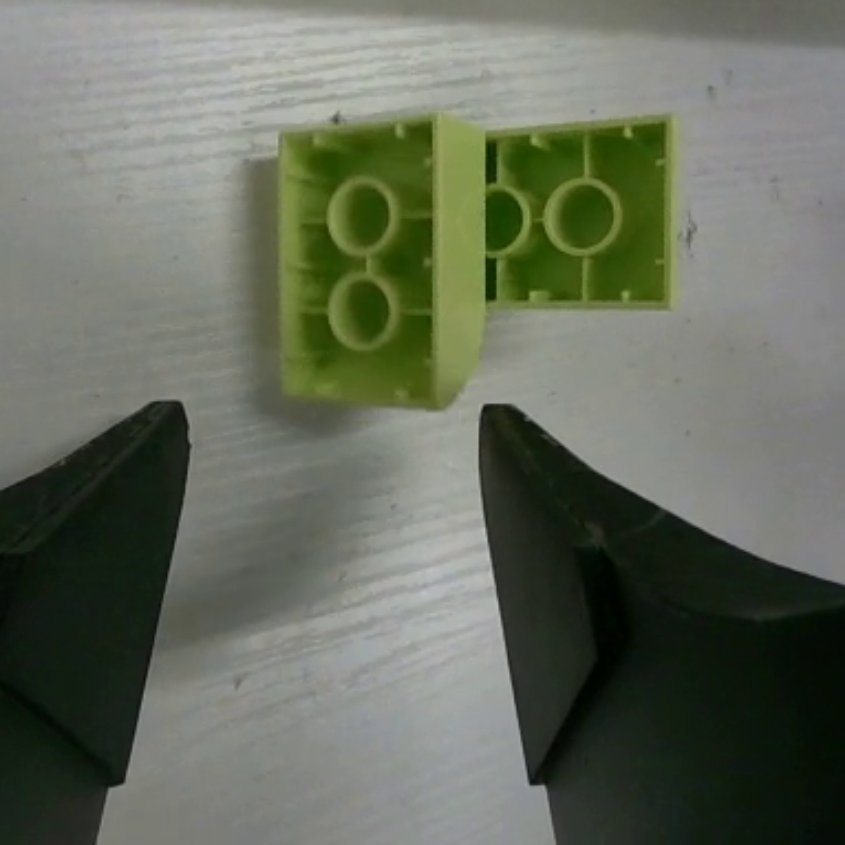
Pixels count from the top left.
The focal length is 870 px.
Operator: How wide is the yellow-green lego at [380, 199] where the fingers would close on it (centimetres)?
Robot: approx. 3.5 cm
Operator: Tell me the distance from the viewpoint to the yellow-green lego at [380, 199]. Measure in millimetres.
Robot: approx. 146 mm
